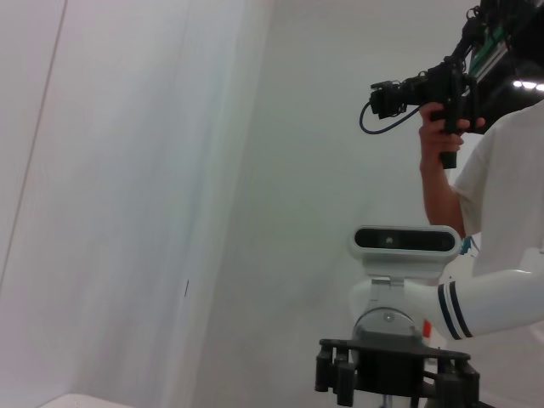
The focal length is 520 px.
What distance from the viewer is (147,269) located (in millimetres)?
996

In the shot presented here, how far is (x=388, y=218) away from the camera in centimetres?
161.5

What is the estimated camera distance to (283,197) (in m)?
1.63

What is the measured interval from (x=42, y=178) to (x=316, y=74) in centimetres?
118.8

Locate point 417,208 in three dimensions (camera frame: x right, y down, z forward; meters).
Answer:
(0.469, 0.007, 1.615)

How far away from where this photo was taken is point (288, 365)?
157.0cm

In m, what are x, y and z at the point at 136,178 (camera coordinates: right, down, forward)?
(-0.215, -0.047, 0.856)

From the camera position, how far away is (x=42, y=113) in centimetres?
57.4

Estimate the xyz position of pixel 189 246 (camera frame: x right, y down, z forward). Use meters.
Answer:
(-0.186, 0.095, 1.238)

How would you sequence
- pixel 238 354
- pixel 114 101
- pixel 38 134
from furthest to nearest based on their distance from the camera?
1. pixel 238 354
2. pixel 114 101
3. pixel 38 134

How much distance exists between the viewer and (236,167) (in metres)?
1.57

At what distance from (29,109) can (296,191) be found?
113.4cm

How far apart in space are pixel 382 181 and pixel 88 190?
109.6 centimetres

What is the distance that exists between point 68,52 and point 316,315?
1175 millimetres

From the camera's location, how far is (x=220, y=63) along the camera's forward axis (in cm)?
118.8

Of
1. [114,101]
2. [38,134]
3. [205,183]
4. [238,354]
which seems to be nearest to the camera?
[38,134]

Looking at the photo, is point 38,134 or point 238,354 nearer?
point 38,134

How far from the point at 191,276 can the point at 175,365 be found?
0.767 ft

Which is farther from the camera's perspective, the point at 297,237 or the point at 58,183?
the point at 297,237

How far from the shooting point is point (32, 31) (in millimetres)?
532

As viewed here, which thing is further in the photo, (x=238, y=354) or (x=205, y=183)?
(x=238, y=354)

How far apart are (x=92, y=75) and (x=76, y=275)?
278mm

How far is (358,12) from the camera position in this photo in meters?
1.65
